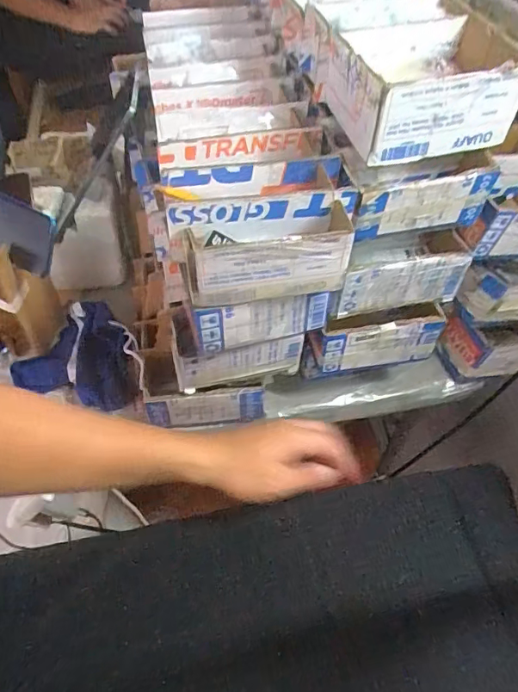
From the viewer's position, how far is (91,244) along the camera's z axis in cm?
77.5

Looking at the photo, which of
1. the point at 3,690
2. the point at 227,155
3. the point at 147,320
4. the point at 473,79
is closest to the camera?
the point at 3,690

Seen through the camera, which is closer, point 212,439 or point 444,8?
point 212,439

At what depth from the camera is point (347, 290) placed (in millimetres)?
559

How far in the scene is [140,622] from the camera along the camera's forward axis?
0.394 meters

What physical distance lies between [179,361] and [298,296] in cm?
16.0

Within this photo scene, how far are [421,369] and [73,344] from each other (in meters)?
0.507

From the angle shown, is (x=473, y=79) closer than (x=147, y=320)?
Yes

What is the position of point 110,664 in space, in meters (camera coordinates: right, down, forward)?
(-0.120, 0.257, 0.379)

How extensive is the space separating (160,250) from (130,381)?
0.638 feet

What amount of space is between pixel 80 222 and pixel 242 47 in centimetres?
33.9

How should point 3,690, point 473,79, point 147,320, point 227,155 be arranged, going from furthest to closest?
1. point 147,320
2. point 227,155
3. point 473,79
4. point 3,690

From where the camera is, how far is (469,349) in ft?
2.282

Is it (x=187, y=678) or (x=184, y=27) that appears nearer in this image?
(x=187, y=678)

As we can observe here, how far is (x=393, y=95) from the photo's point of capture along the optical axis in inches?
17.65

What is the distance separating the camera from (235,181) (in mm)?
515

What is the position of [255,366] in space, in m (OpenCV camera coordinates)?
(-0.005, 0.025, 0.596)

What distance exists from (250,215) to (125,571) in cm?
34.8

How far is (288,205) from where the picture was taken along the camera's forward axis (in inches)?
18.75

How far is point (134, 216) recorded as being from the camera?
73.1cm

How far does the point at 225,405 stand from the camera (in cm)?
63.3

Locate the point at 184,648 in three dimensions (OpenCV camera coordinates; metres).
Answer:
(-0.061, 0.248, 0.388)

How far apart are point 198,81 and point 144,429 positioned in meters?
0.477
